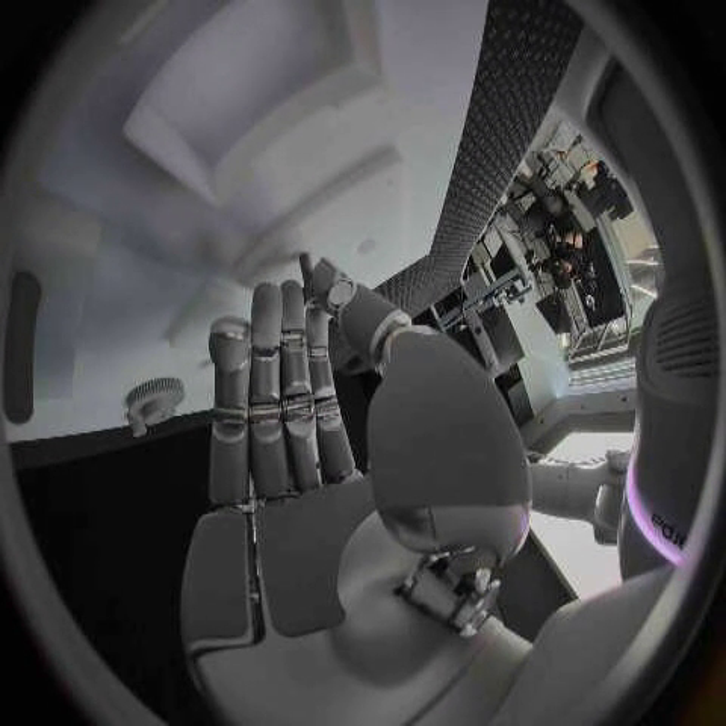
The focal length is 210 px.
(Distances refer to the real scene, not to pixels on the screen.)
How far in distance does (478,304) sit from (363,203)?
127.0 cm

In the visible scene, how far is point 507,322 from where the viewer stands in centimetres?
110.9

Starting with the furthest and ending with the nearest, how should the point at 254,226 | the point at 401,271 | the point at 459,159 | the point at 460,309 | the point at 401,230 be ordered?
the point at 460,309, the point at 401,271, the point at 401,230, the point at 459,159, the point at 254,226

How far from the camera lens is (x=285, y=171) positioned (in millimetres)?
72

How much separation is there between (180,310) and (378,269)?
0.615 ft

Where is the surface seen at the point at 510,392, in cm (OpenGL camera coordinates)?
(281.4, -44.6, -310.5)

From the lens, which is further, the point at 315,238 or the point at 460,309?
the point at 460,309

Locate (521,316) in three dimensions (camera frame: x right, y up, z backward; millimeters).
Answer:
(2504, 556, -2493)

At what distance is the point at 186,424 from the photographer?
0.28 metres

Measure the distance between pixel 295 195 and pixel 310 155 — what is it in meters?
0.02

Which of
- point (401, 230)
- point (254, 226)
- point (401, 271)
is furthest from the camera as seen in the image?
point (401, 271)

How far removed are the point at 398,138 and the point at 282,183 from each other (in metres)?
0.06

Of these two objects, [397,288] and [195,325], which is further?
[397,288]

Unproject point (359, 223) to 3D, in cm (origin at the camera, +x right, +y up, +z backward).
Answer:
(0.1, 7.8, -13.0)

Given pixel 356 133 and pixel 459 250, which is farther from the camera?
pixel 459 250

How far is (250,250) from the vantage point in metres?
0.10

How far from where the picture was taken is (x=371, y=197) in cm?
11.3

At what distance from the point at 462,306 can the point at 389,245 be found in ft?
3.56

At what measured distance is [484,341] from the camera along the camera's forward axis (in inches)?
42.95

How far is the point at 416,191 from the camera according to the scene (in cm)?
12.9

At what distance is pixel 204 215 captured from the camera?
6.5 centimetres

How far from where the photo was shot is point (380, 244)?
170 mm
